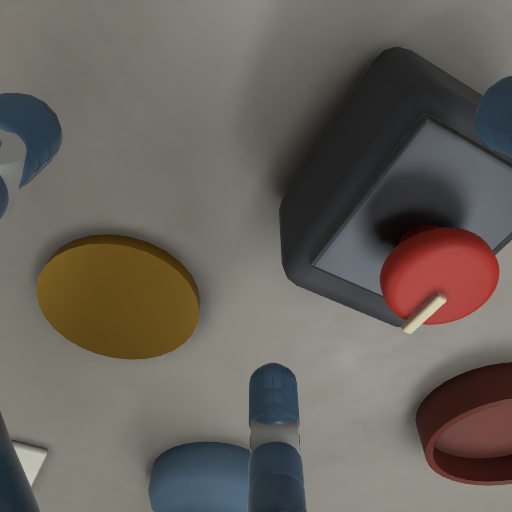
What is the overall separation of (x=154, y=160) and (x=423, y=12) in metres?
0.126

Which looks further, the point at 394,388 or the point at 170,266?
the point at 394,388

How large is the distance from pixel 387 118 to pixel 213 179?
9.6 centimetres

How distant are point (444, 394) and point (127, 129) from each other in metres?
0.256

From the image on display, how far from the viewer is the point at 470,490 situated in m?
0.406

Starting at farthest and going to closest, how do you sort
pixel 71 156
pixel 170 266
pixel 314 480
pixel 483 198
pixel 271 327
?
pixel 314 480, pixel 271 327, pixel 170 266, pixel 71 156, pixel 483 198

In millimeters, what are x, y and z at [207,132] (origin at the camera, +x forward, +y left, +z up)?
(205, 21, 55)

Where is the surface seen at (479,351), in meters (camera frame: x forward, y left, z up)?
(0.293, -0.141, -0.060)

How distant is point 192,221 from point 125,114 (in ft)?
0.198

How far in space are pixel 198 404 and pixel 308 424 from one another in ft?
0.275

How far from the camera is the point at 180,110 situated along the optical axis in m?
0.199

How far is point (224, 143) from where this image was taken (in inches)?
8.21

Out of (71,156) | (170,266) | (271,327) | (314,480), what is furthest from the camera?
(314,480)

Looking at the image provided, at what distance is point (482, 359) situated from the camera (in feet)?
0.978

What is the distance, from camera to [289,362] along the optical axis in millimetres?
302

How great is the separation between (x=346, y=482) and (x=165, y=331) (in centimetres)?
23.6

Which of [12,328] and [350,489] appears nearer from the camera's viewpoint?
[12,328]

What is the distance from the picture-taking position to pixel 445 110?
0.139 metres

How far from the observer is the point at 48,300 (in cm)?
25.8

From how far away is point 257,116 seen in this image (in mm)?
201

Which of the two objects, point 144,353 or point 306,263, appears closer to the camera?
point 306,263

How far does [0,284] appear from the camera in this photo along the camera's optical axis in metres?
0.262

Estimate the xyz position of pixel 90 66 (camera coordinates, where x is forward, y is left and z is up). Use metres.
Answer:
(0.188, 0.067, 0.077)
